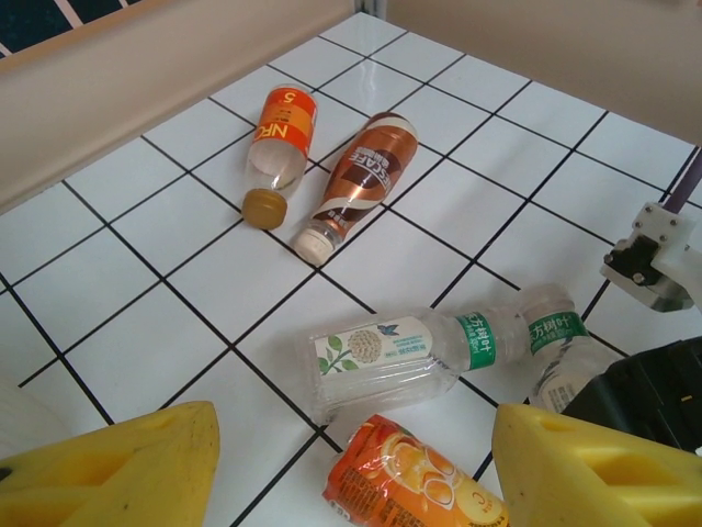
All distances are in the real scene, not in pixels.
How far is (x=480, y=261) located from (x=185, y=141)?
0.359 m

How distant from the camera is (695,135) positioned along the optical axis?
518mm

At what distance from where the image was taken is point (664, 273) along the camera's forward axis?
22.3cm

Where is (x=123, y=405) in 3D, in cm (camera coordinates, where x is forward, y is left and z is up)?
(32.6, 17.1, -10.6)

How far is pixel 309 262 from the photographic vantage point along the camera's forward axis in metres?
0.395

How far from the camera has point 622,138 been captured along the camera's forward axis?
1.580ft

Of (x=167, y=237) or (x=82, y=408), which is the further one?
(x=167, y=237)

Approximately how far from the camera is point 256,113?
0.531 metres

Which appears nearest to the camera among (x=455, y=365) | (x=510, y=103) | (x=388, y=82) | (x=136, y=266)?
(x=455, y=365)

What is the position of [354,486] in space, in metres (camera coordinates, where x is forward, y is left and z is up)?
(0.240, -0.003, -0.123)

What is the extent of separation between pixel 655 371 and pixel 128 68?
0.573 metres

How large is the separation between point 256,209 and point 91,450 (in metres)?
0.336

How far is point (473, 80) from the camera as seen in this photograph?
557 millimetres

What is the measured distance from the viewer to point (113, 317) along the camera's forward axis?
1.218 feet

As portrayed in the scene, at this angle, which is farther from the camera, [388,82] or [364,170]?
[388,82]

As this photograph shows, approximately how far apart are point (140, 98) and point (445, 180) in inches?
15.11

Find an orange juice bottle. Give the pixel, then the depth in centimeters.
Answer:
(411, 483), 23.5 centimeters

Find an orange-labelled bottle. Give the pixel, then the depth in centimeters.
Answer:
[276, 138], 41.3 centimeters

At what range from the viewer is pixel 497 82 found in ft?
1.810

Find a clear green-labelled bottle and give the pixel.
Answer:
[406,357]
